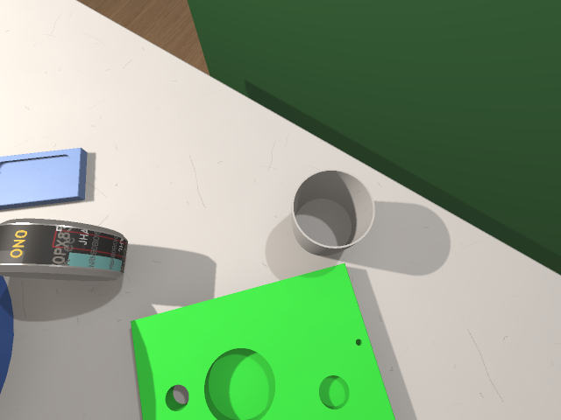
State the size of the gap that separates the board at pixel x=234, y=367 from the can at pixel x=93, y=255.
3 centimeters

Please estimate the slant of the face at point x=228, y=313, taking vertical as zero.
90°

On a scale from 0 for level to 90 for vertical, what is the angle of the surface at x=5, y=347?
87°

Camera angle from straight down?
17°

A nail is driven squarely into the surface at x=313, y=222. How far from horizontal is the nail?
90°

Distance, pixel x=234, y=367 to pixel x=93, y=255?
14 centimeters

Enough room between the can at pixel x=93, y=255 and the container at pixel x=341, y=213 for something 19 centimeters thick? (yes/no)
No

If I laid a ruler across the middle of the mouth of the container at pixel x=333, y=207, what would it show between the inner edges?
6 centimeters

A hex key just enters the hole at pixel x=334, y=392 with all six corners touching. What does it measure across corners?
2 centimeters

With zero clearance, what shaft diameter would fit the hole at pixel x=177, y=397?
2 centimeters

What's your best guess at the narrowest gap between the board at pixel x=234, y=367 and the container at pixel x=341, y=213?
1 centimeter

